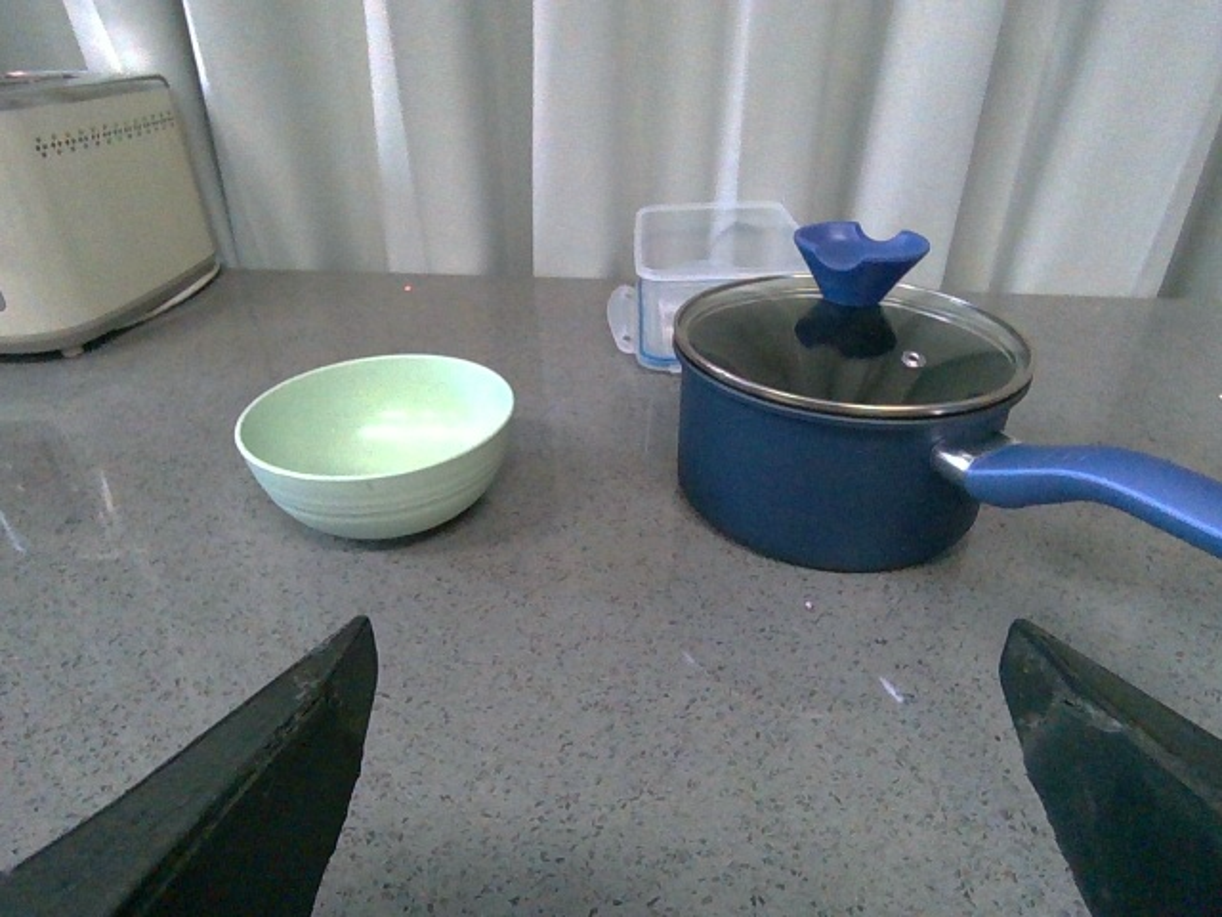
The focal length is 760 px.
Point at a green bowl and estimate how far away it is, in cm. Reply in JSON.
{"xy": [377, 446], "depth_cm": 43.1}
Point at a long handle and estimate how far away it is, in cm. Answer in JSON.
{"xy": [1098, 488], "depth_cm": 25.7}
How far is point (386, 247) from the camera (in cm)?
76.0
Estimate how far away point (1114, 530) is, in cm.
38.0
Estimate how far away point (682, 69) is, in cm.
65.8
